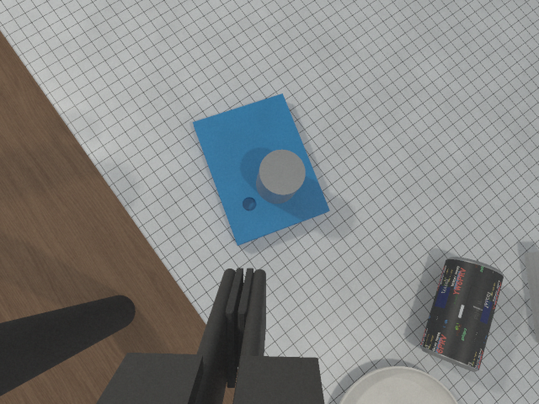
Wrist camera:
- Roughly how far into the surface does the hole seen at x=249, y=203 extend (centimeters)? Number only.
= 1.0
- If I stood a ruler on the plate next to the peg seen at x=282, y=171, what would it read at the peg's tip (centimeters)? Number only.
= 6.2
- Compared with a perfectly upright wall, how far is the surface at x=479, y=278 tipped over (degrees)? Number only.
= 74
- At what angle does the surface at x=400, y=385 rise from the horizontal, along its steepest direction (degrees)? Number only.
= 0
